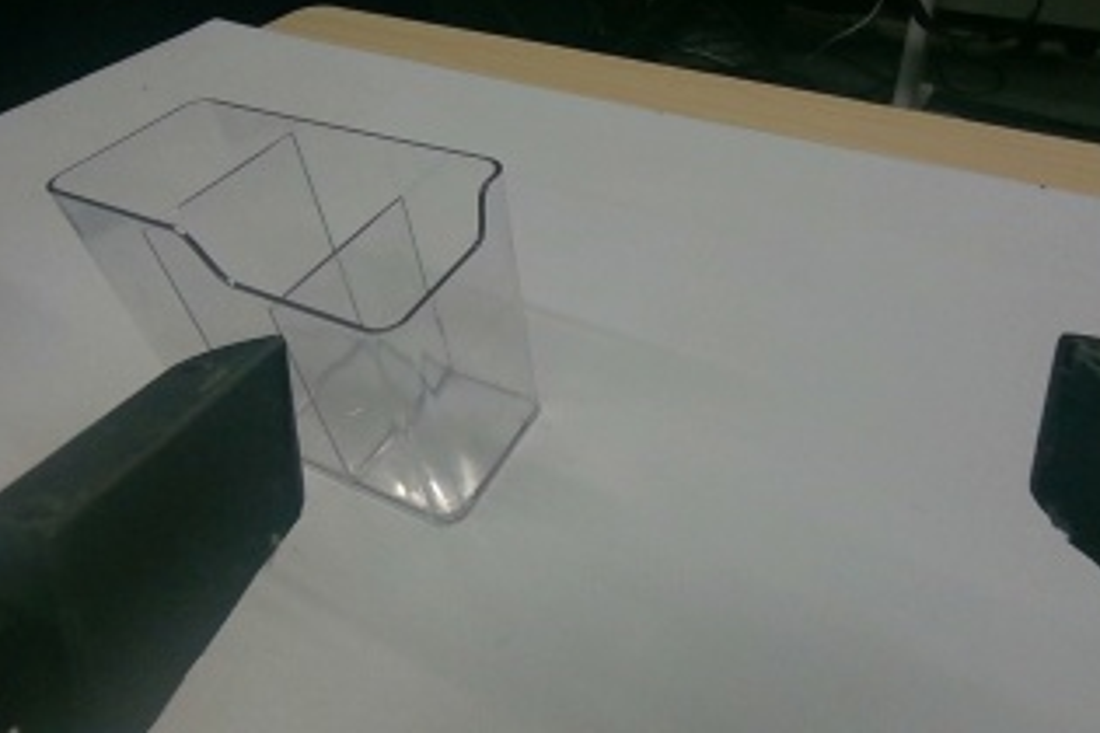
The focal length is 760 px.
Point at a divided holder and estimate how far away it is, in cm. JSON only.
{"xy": [267, 221], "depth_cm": 24.8}
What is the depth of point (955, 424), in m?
0.26
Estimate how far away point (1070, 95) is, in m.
1.69
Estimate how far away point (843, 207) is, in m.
0.36
